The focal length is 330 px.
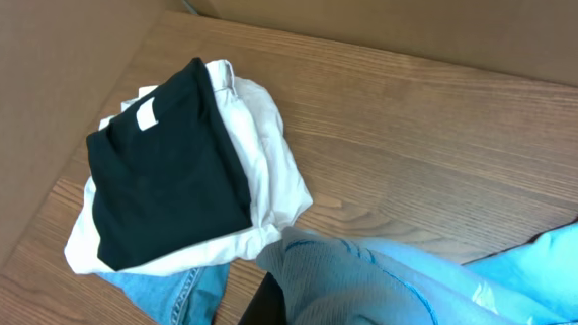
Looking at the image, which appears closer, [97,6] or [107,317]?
[107,317]

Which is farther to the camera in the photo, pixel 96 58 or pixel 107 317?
pixel 96 58

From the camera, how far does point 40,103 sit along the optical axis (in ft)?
1.665

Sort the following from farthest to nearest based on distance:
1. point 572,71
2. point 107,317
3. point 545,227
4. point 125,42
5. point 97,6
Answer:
point 125,42 → point 97,6 → point 107,317 → point 572,71 → point 545,227

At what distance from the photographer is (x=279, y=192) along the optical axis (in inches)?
16.67

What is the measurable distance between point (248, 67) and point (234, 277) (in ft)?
1.122

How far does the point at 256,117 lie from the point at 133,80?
1.027 feet

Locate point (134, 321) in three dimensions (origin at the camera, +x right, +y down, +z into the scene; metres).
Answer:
(-0.211, 0.217, 0.449)

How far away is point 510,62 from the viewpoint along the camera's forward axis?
442mm

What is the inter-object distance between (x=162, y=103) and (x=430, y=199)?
354mm

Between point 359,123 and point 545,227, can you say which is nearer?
point 545,227

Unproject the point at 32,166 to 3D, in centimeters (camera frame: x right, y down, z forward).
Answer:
(-40.5, 0.6, 52.4)

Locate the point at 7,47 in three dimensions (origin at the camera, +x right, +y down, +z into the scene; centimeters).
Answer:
(-38.0, -15.6, 44.9)

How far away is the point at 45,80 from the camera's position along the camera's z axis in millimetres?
504

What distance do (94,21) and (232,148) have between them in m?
0.371

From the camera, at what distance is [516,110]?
439 mm

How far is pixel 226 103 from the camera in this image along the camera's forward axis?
410 mm

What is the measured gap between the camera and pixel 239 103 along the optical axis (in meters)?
0.423

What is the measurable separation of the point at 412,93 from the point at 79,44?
1.743 ft

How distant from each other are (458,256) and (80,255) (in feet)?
1.569

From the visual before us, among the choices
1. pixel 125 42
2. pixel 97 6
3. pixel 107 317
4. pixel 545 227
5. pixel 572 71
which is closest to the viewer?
pixel 545 227

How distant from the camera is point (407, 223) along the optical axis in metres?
0.418

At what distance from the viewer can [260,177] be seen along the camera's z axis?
40.1cm
